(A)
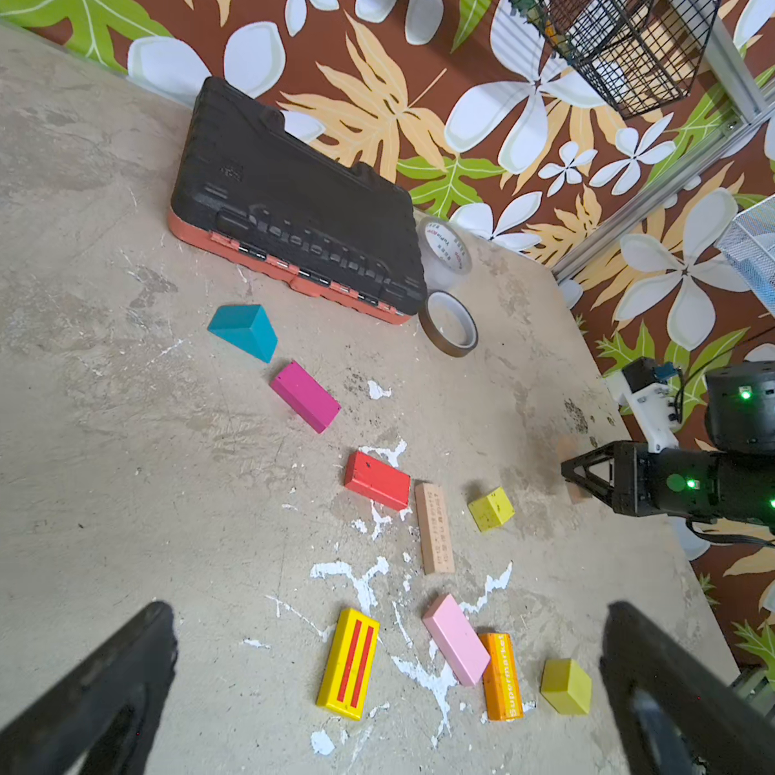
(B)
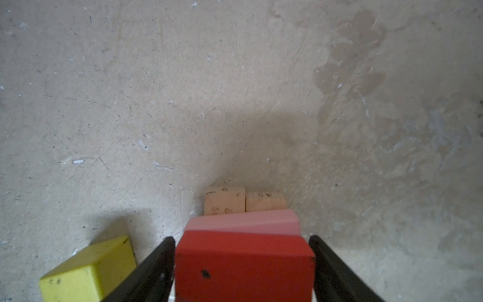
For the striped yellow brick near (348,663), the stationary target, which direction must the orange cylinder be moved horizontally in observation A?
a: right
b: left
b
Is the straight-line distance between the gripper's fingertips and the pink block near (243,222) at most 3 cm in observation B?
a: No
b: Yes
b
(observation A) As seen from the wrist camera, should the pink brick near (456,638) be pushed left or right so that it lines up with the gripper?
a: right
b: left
b
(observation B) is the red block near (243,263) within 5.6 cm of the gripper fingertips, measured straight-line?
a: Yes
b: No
a
